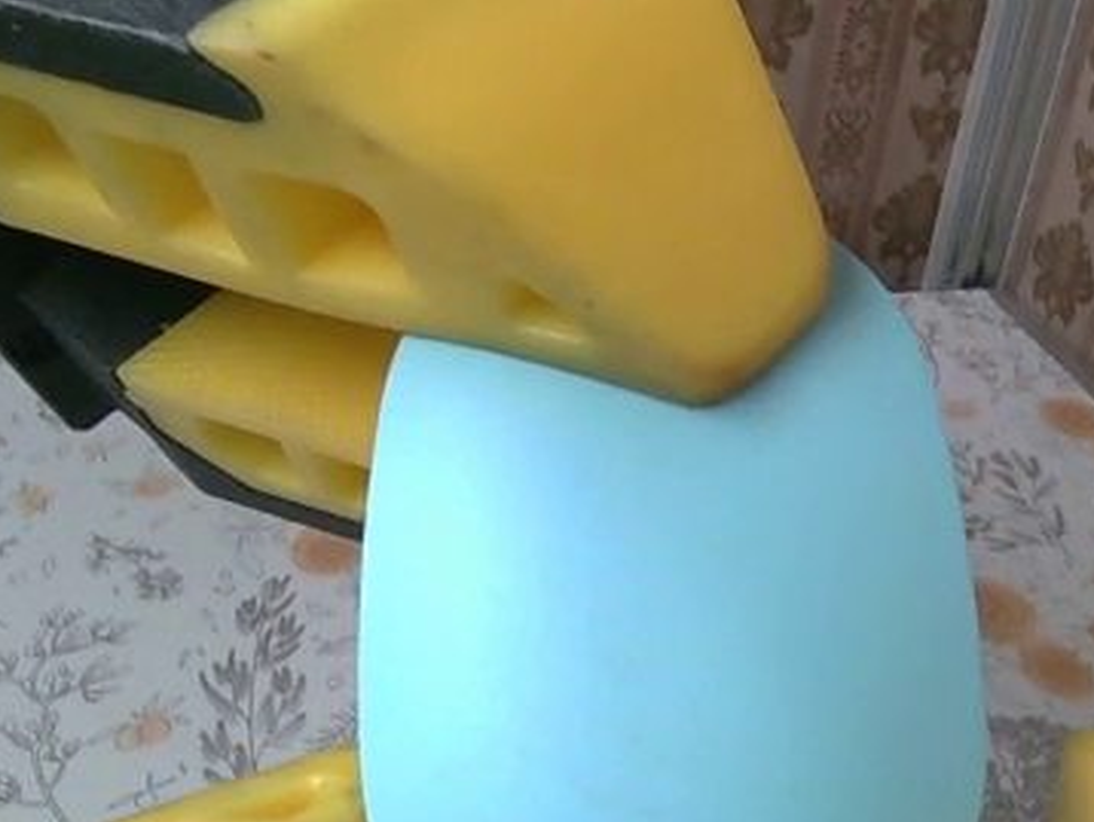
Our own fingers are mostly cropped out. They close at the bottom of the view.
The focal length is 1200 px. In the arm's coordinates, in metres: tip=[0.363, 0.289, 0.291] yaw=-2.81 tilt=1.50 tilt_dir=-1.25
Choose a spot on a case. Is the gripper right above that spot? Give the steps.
Case: pixel (661, 707)
Going straight down, the gripper lands at: (745, 792)
Gap right in the image ≈ -0.009 m
Gap up in the image ≈ -0.014 m (measured parallel to the ground, though from here the point appears above the landing spot)
Image right, in the arm's axes = (cos(yaw), sin(yaw)) = (cos(-2.81), sin(-2.81)) = (-0.946, -0.326)
Image up, in the arm's axes = (-sin(yaw), cos(yaw)) = (0.326, -0.946)
Move = gap right · image right + gap up · image up = -0.009 · (-0.946, -0.326) + (-0.014) · (0.326, -0.946) = (0.004, 0.016) m
New position = tip + move = (0.363, 0.289) + (0.004, 0.016) = (0.367, 0.305) m
Distance to move = √(0.004² + 0.016²) = 0.016 m
Lined up (within 0.02 m)? 0.016 < 0.02, so yes
